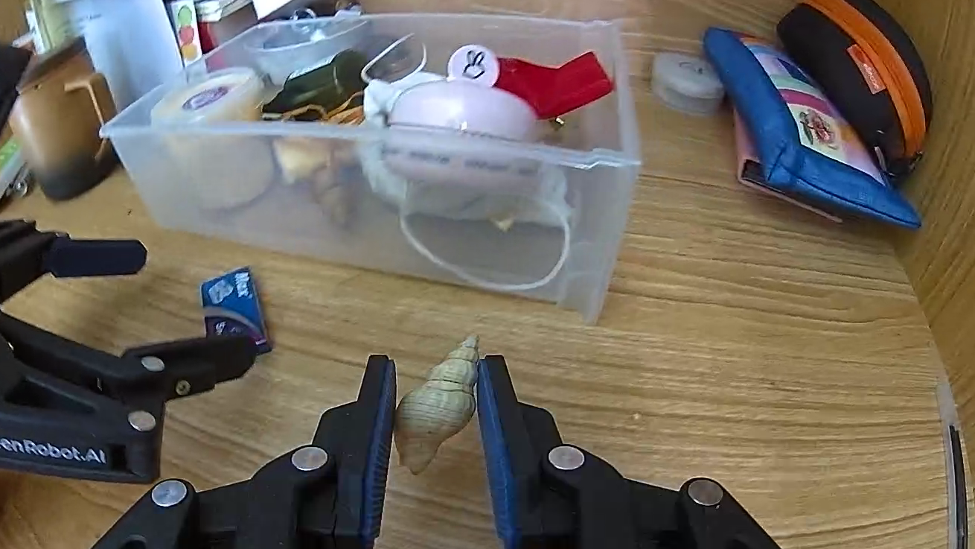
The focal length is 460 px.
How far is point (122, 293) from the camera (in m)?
0.21
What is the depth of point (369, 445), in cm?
8.2
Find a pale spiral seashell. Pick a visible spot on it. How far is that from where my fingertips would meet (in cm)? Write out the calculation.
Where the fingertips would meet: at (435, 385), depth ~ 12.9 cm
Pale spiral seashell: at (437, 410), depth ~ 11.1 cm
Forward = object depth - fingertip depth = 11.1 - 12.9 = -1.8 cm
Right of the fingertips ~ 0.0 cm
Down from the fingertips ~ 0.2 cm
Distance = sqrt(forward**2 + right**2 + down**2) = sqrt((-1.8)**2 + 0.0**2 + 0.2**2) = 1.8 cm
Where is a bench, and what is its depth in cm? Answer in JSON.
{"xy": [737, 397], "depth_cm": 14.5}
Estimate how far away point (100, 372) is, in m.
0.10
